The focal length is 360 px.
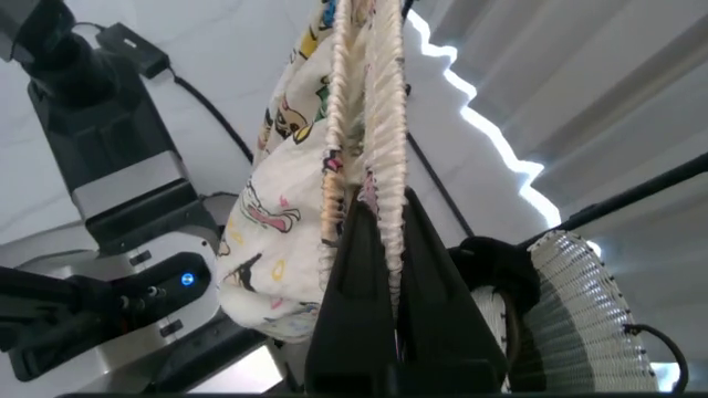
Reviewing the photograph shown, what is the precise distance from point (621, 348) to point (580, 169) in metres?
0.672

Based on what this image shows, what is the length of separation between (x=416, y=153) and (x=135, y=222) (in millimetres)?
1014

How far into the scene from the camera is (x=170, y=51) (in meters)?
1.241

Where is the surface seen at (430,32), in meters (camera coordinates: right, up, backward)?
(0.345, 0.716, -1.546)

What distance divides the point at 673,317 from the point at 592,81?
77.3 centimetres

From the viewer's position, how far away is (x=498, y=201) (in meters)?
1.332

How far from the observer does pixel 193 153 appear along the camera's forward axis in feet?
3.643

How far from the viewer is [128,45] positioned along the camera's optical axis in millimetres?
1157

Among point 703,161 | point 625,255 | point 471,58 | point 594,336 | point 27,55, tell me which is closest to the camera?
point 27,55

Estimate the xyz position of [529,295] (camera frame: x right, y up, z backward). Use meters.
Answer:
(0.329, -0.181, -0.656)

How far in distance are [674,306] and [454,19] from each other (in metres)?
1.255

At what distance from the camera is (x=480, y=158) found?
54.75 inches

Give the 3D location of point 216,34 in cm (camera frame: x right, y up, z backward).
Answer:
(-50.1, 60.6, -132.4)

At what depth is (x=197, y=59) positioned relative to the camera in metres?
1.259

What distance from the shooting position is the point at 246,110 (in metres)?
1.228

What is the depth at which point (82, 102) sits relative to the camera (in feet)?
1.683

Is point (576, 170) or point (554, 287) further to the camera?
point (576, 170)

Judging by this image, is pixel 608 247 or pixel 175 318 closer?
pixel 175 318

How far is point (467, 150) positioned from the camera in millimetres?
1394

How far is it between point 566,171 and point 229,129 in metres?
1.162

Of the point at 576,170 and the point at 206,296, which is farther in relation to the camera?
the point at 576,170

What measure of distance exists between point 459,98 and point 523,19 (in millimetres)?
366

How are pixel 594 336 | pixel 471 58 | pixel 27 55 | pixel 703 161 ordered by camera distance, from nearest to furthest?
pixel 27 55, pixel 703 161, pixel 594 336, pixel 471 58
